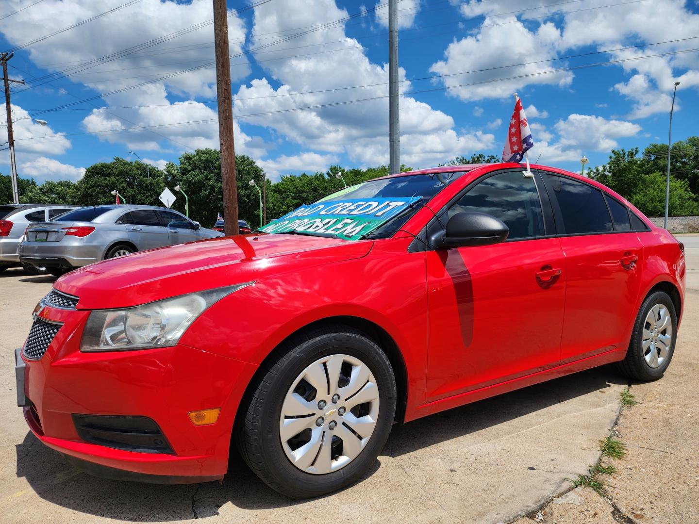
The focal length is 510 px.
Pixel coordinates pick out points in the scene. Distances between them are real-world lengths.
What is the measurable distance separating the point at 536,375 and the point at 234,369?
1.91 meters

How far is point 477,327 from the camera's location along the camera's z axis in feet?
8.76

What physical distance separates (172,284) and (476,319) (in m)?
1.53

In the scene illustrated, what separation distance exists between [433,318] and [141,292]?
134 centimetres

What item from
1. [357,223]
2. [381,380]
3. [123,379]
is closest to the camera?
[123,379]

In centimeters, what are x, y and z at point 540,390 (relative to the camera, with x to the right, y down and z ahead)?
(139, 94, 371)

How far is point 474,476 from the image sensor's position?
96.5 inches

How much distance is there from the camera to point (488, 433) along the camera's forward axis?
9.69 feet

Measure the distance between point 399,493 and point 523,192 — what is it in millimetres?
1931

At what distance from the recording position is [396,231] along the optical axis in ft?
8.48

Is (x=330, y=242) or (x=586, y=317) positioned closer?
(x=330, y=242)

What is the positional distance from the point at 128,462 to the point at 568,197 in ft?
9.76

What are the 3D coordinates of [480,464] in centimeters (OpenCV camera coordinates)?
(67, 103, 257)

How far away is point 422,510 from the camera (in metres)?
2.16

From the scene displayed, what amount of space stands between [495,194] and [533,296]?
0.65 meters

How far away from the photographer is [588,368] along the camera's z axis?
3.32 meters

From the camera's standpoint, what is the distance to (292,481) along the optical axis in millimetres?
2133

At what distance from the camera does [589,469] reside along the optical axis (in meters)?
2.48

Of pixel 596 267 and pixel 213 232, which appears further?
pixel 213 232

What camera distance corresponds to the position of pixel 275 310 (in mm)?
2053

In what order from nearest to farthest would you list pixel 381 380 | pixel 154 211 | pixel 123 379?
pixel 123 379, pixel 381 380, pixel 154 211

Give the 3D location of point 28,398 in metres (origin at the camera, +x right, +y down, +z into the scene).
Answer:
(-1.40, 0.60, 2.21)
